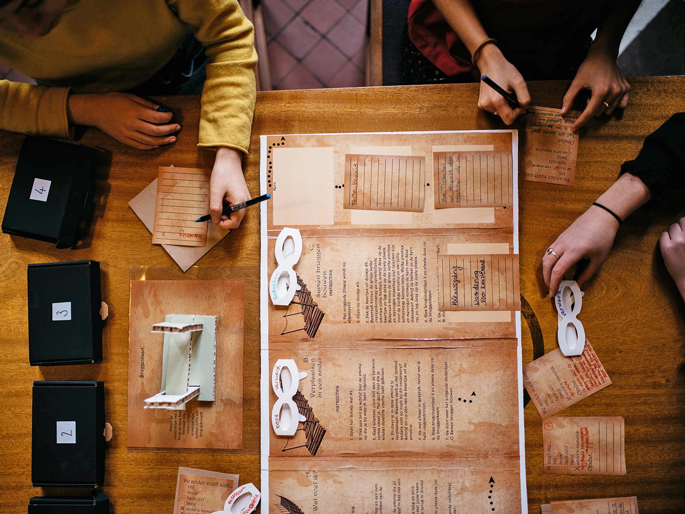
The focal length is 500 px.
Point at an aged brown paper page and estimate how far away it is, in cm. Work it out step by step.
Pixel: (329, 180)
Edges: (263, 181), (513, 181)
Apparent size = 513 - 263 = 250 px
Real size ≈ 41.8 cm
Distance = focal length * real size / apparent size = 500 * 41.8 / 250 = 83.6 cm
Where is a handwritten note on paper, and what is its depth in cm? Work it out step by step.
Pixel: (563, 380)
Edges: (528, 391), (603, 366)
Apparent size = sqrt((603 - 528)^2 + (391 - 366)^2) = 79 px
Real size ≈ 12.8 cm
Distance = focal length * real size / apparent size = 500 * 12.8 / 79 = 81.0 cm
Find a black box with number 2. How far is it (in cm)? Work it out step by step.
Pixel: (68, 434)
Edges: (67, 486), (69, 382)
Apparent size = sqrt((69 - 67)^2 + (486 - 382)^2) = 104 px
Real size ≈ 17.0 cm
Distance = focal length * real size / apparent size = 500 * 17.0 / 104 = 81.7 cm
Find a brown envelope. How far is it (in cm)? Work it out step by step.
Pixel: (173, 250)
Edges: (135, 197), (204, 253)
Apparent size = sqrt((204 - 135)^2 + (253 - 197)^2) = 89 px
Real size ≈ 15.0 cm
Distance = focal length * real size / apparent size = 500 * 15.0 / 89 = 84.3 cm
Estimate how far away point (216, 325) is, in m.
0.83
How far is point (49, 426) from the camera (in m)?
0.82
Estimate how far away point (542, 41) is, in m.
0.87
